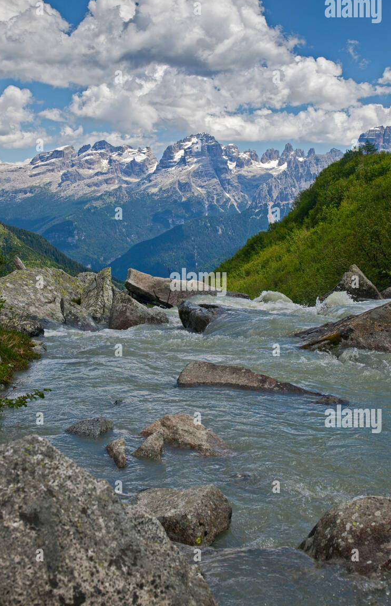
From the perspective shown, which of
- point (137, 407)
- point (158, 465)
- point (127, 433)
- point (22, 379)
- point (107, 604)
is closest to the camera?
point (107, 604)

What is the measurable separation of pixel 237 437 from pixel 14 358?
1014cm

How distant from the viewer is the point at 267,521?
23.7 ft

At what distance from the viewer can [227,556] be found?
6004 millimetres

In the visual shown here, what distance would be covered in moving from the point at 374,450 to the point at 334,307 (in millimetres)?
19044

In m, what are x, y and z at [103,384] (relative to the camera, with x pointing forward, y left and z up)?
(16.20, 3.02, -2.69)

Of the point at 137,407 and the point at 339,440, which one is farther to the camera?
the point at 137,407

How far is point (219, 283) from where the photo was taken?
208 ft

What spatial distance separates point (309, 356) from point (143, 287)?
79.1 ft

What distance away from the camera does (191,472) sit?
9014mm

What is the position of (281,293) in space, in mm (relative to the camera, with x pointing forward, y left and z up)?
(41434, -7296, 791)

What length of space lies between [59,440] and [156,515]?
465 centimetres

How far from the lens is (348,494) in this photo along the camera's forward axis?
26.1 feet

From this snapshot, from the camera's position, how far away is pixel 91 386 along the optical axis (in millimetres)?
15920

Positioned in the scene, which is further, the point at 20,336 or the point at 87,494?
the point at 20,336

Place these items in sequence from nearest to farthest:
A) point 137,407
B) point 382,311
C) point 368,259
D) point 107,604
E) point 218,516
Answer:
1. point 107,604
2. point 218,516
3. point 137,407
4. point 382,311
5. point 368,259

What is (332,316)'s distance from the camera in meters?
26.2

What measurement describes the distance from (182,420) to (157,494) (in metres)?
3.60

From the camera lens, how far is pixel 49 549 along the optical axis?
3564 mm

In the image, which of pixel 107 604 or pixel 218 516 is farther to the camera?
pixel 218 516

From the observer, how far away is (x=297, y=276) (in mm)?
44280

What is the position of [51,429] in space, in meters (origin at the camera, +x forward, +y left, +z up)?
(11.41, 3.34, -2.94)

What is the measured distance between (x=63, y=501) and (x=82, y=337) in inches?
882
